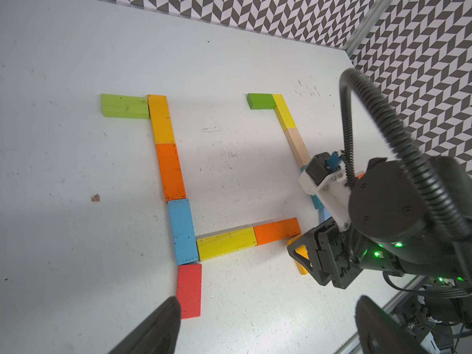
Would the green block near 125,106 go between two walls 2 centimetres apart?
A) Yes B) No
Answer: B)
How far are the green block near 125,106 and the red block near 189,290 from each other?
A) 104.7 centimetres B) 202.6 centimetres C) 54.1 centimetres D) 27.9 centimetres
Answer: D)
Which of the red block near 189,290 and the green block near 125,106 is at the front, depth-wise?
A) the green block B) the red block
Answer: B)
